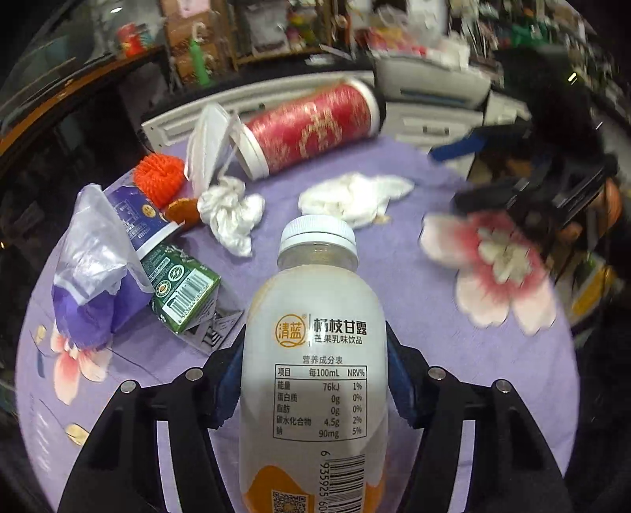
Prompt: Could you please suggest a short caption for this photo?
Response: A wrist-camera view of a cluttered round table with a purple floral covering.

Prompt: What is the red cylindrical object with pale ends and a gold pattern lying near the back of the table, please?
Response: It looks like a red patterned paper cup or tube-shaped container lying on its side.

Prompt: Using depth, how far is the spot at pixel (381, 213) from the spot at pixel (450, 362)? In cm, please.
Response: 13.3

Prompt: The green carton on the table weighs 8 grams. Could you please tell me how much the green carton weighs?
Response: The green carton weighs 8 grams.

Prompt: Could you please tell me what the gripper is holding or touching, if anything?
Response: The gripper's jaws appear to be closed around a plastic drink bottle with a white cap.

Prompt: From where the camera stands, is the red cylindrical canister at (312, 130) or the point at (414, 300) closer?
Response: point at (414, 300)

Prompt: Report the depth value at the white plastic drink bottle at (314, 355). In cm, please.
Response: 6.5

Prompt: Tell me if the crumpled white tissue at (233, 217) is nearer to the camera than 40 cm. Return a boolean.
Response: True

